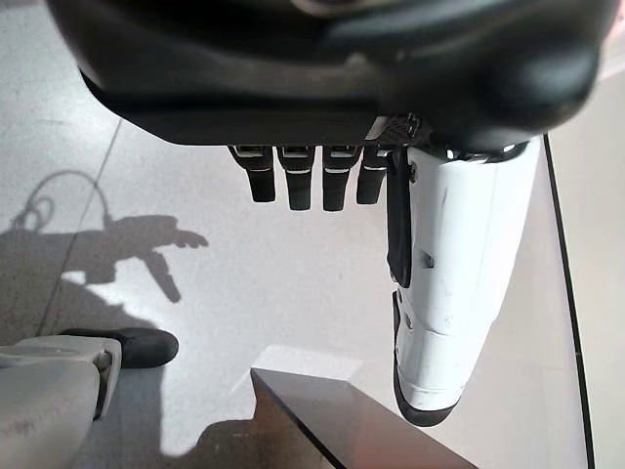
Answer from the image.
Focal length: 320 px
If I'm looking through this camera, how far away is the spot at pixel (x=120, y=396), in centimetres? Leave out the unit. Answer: 44.4
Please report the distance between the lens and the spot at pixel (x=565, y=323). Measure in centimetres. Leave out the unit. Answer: 123.1
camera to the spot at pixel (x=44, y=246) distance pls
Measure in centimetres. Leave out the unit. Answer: 44.0
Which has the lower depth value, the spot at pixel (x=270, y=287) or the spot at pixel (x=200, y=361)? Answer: spot at pixel (x=200, y=361)
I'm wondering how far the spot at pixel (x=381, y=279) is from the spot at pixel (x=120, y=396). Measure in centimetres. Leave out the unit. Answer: 60.2
